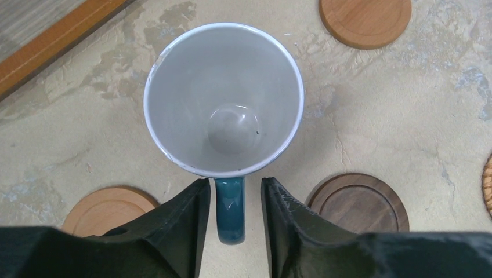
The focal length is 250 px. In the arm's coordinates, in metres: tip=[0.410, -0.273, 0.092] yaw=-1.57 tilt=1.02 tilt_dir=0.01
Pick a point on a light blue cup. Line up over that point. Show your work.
Light blue cup: at (224, 92)
Where the gripper would land: (236, 183)
Offset right in the picture: about -0.011 m
Offset up in the picture: about 0.068 m
Picture right, in the arm's axes = (cos(yaw), sin(yaw)) = (cos(-1.57), sin(-1.57)) = (0.001, -1.000)
Picture up, in the arm's axes = (-sin(yaw), cos(yaw)) = (1.000, 0.001)
Move = offset right * picture right + offset up * picture up = -0.011 * (0.001, -1.000) + 0.068 * (1.000, 0.001) = (0.068, 0.011) m
New position = tip + move = (0.410, -0.273) + (0.068, 0.011) = (0.478, -0.262) m
Length of the move = sqrt(0.068^2 + 0.011^2) = 0.069 m
Lined up before the move (within 0.02 m)? 0.069 >= 0.02, so no
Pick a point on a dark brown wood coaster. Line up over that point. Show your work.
Dark brown wood coaster: at (354, 200)
Where the gripper would land: (236, 183)
Offset right in the picture: about 0.098 m
Offset up in the picture: about -0.012 m
Picture right, in the arm's axes = (cos(yaw), sin(yaw)) = (cos(-1.57), sin(-1.57)) = (0.001, -1.000)
Picture up, in the arm's axes = (-sin(yaw), cos(yaw)) = (1.000, 0.001)
Move = offset right * picture right + offset up * picture up = 0.098 * (0.001, -1.000) + (-0.012) * (1.000, 0.001) = (-0.012, -0.098) m
New position = tip + move = (0.410, -0.273) + (-0.012, -0.098) = (0.398, -0.371) m
Length of the move = sqrt((-0.012)^2 + (-0.098)^2) = 0.099 m
Lined up before the move (within 0.02 m)? 0.099 >= 0.02, so no
